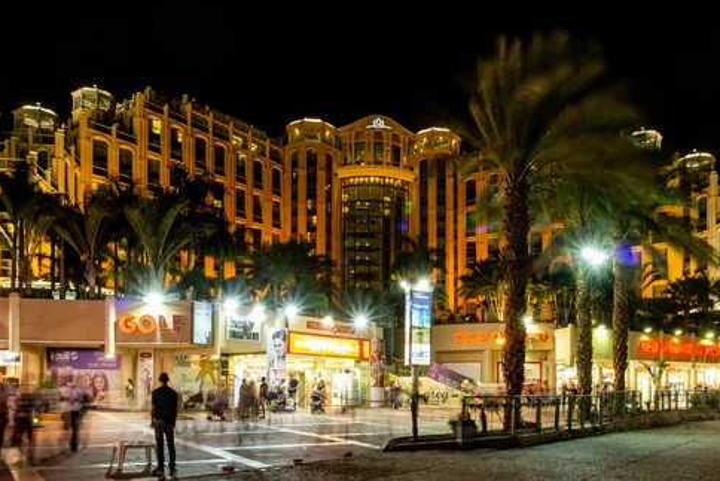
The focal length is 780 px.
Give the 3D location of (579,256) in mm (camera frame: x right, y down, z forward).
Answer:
(7958, 594, 27997)

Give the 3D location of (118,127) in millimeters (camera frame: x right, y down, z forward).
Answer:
(-23122, -10810, 75542)

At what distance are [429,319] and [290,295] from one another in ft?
111

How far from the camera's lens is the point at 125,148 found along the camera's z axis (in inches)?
2969

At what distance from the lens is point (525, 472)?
13.7 m

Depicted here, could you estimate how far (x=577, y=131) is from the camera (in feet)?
69.5

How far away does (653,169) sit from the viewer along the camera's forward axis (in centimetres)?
2274

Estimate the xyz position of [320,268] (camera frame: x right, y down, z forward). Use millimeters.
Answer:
(-3221, 2325, 63939)

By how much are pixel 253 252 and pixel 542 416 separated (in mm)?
39824

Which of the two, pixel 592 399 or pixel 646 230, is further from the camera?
pixel 646 230

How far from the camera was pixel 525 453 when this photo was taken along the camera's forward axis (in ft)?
56.6

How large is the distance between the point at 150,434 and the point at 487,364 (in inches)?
1343

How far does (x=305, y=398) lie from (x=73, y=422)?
74.5 ft

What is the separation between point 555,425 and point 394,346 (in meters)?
36.6

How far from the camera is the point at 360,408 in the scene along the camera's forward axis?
3755cm

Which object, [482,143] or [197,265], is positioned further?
[197,265]

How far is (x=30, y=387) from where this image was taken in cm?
2075

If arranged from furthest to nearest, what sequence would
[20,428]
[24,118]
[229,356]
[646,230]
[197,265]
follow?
[24,118] → [197,265] → [229,356] → [646,230] → [20,428]

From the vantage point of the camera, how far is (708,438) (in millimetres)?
21507

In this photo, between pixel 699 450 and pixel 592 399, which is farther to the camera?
pixel 592 399

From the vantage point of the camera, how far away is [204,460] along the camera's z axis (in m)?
15.8

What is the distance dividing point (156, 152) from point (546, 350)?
4561cm

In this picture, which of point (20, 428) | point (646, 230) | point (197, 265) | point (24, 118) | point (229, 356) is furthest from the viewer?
point (24, 118)
